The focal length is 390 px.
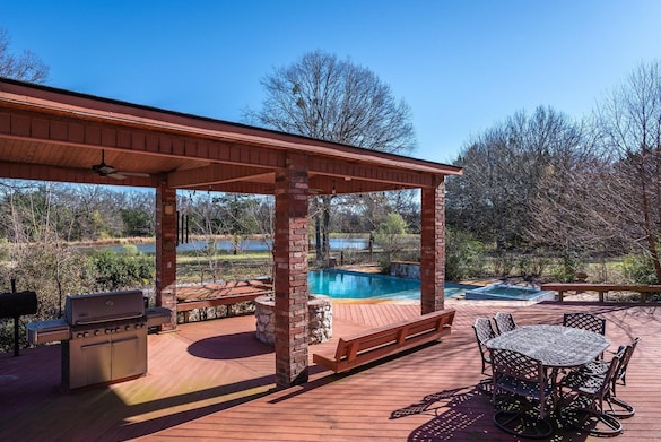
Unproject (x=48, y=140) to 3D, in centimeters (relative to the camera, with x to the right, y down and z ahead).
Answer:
(-213, -60, 291)

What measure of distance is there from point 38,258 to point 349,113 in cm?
1516

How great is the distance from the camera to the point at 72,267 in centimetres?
827

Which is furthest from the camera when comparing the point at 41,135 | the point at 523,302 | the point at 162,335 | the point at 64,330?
the point at 523,302

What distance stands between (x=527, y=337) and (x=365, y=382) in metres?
1.78

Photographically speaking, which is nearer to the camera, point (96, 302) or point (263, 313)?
point (96, 302)

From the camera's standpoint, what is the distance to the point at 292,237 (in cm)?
433

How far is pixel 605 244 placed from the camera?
39.1 feet

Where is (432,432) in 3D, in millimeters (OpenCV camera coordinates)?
(845, 1761, 3250)

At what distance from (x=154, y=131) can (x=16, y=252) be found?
743cm

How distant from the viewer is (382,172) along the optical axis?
578 cm

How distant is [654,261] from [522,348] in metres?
9.38

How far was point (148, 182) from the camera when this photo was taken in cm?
677

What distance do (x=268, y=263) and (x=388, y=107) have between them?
402 inches

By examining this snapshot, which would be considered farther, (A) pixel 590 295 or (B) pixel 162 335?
(A) pixel 590 295

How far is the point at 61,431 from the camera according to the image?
358 cm

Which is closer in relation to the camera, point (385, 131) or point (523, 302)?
point (523, 302)

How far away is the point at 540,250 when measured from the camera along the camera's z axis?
16.6 m

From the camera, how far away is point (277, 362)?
440cm

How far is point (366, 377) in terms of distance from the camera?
4.58 metres

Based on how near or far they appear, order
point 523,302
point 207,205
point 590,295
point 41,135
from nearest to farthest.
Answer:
point 41,135 < point 523,302 < point 590,295 < point 207,205

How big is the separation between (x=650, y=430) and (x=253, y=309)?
692 centimetres

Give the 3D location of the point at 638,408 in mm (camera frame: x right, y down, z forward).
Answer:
(2896, 1763, 3706)
